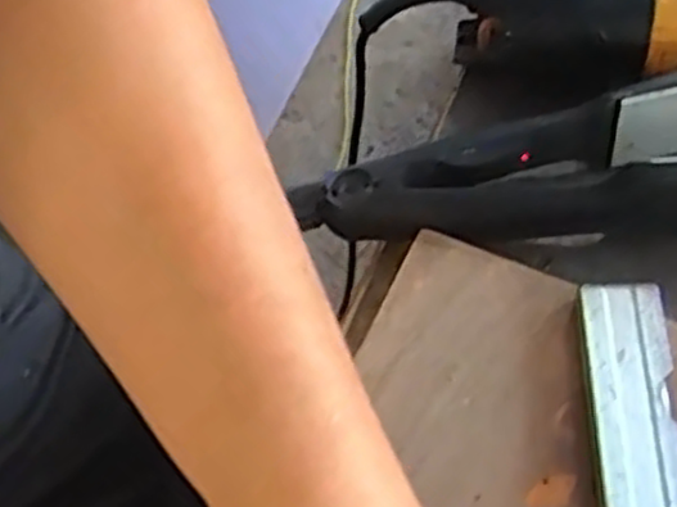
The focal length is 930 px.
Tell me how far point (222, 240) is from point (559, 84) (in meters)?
0.321

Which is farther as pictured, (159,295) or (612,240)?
(612,240)

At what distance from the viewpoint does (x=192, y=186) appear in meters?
0.239

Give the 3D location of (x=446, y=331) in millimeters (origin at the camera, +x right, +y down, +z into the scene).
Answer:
(47, 34, 404)

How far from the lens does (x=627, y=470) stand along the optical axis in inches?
13.77

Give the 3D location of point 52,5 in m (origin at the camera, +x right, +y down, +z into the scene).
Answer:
(-0.072, -0.063, 0.242)

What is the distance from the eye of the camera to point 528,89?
1.684ft

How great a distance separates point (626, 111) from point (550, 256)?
0.259 ft

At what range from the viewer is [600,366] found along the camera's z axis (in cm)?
37.5

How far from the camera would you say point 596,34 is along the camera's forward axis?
18.29 inches

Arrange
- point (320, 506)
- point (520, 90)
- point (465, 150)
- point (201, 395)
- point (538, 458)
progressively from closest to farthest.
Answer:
point (320, 506) → point (201, 395) → point (538, 458) → point (465, 150) → point (520, 90)

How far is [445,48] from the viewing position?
151.4 centimetres

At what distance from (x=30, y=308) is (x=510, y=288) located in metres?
0.226

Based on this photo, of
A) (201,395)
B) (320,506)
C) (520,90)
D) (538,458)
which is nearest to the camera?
(320,506)

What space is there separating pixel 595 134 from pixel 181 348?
28.4cm

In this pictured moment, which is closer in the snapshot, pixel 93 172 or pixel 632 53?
pixel 93 172

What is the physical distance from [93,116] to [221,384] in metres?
0.077

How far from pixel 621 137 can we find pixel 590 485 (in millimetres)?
183

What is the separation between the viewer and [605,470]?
13.83 inches

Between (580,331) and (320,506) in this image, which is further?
(580,331)

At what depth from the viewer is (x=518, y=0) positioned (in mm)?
468

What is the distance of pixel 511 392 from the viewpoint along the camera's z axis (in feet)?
1.269

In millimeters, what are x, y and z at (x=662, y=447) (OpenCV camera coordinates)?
(127, 76, 355)
